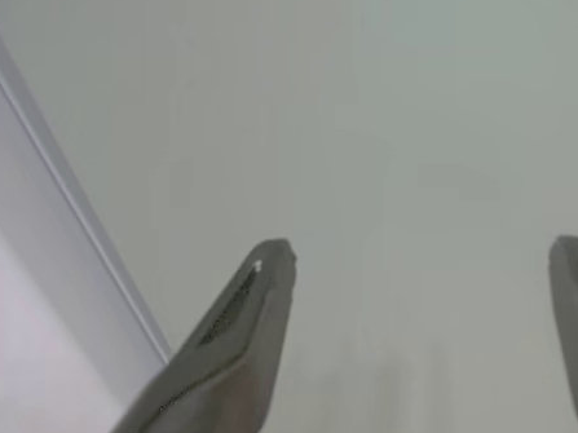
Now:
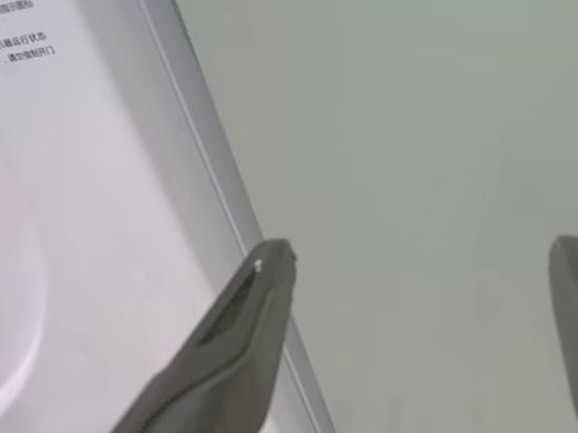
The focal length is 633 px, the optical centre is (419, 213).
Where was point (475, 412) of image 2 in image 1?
[374, 400]
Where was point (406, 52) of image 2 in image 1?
out of view
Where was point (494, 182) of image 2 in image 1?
[383, 140]
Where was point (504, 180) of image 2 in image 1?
[395, 137]
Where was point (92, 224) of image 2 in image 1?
out of view
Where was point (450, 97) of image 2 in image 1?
[320, 31]
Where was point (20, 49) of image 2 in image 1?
out of view
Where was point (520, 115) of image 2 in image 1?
[411, 56]
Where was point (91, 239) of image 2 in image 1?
out of view
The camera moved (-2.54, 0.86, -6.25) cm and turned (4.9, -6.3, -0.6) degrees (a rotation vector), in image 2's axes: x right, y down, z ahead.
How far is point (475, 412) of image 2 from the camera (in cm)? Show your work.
In image 1: (374, 400)
Lens distortion: small
Without the rotation = (374, 400) rotated by (-4.9, 6.3, 0.6) degrees = (441, 460)
Disparity in y = 460 - 412 = 48 px
Pixels from centre = 460 - 213 = 247 px
Depth = (focal length × move down - pixels from centre × move ahead) / disparity = (633 × 0.86 - 247 × (-6.25)) / 48 = (544.38 - (-1543.75)) / 48 = 2088.13 / 48 = 43.5 cm
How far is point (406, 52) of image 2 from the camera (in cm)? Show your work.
In image 1: out of view, so can't triangulate
Depth ≈ 29.6 cm
